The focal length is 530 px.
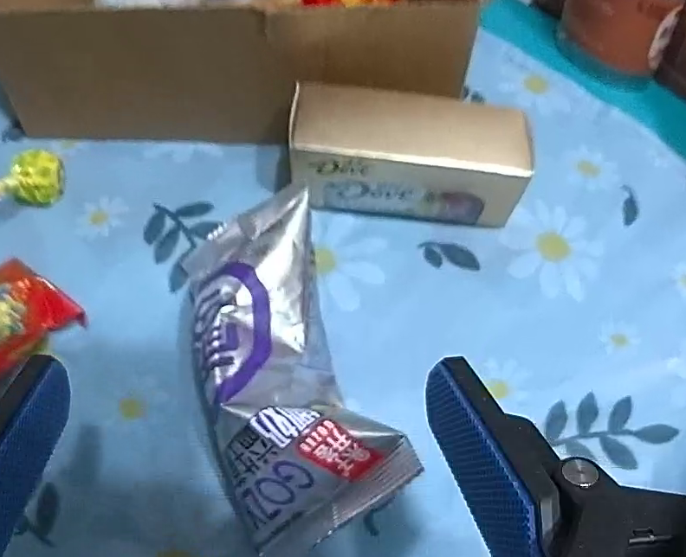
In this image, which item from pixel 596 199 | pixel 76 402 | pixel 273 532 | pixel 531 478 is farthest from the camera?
pixel 596 199

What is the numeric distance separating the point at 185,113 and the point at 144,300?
0.093m

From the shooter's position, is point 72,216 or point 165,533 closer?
point 165,533

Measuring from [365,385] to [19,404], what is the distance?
0.415 feet

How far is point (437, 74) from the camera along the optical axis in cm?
21.6

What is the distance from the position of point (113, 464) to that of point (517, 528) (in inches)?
5.52

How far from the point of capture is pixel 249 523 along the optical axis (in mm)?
153

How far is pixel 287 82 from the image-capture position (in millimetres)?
217

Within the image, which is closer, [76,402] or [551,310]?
[76,402]

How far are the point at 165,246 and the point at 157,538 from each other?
12.1cm

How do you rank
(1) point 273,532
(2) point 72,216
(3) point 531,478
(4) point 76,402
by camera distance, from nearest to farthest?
(3) point 531,478
(1) point 273,532
(4) point 76,402
(2) point 72,216

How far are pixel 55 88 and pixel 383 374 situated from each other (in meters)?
0.200

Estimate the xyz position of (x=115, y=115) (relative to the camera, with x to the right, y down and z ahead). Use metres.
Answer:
(-0.110, -0.079, 0.235)

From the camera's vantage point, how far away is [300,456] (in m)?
0.139

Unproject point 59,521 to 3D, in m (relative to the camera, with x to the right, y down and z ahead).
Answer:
(-0.092, 0.088, 0.151)

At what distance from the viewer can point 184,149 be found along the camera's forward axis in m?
0.251

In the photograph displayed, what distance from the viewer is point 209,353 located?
15.4 centimetres

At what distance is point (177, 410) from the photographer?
0.179m

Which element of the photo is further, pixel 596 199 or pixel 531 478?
pixel 596 199

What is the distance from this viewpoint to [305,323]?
168 mm

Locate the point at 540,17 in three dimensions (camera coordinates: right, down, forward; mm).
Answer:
(162, -194, 359)

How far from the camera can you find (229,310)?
6.25 inches

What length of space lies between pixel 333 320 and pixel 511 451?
12.3 cm
